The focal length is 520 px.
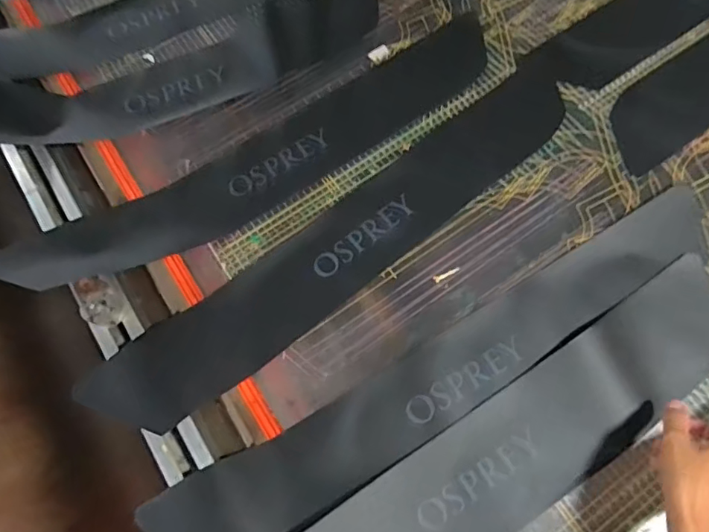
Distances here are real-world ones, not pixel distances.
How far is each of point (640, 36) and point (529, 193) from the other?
0.32 m

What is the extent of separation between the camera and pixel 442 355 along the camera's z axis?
595 millimetres

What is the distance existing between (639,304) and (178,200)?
23.16 inches

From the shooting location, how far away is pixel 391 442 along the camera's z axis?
55.9 cm

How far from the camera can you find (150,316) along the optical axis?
2.223 feet

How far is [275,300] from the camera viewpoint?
65.2 cm

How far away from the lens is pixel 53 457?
1.35 m

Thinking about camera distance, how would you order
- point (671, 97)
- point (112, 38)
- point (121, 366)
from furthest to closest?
point (112, 38), point (671, 97), point (121, 366)

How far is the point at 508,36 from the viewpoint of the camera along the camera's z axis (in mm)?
762

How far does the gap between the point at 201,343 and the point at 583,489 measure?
45.1 centimetres

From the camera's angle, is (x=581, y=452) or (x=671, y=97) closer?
(x=581, y=452)

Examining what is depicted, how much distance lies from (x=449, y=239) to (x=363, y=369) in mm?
191

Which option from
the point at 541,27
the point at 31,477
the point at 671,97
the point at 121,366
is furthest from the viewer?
the point at 31,477

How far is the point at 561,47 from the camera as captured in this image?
744 millimetres

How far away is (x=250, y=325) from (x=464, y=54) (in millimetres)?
490

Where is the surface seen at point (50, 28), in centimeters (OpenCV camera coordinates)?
(-46.7, -36.6, 84.9)

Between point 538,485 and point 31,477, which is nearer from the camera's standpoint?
point 538,485

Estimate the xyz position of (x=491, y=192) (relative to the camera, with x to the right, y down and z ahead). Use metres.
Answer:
(0.177, -0.095, 0.665)

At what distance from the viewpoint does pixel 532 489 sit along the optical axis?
530 millimetres

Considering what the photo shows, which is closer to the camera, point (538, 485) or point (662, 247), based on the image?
point (538, 485)

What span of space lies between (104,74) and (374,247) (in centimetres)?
51.9

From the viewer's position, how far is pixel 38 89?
861mm

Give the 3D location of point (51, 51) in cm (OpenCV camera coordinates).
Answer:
(-46.4, -33.0, 84.6)
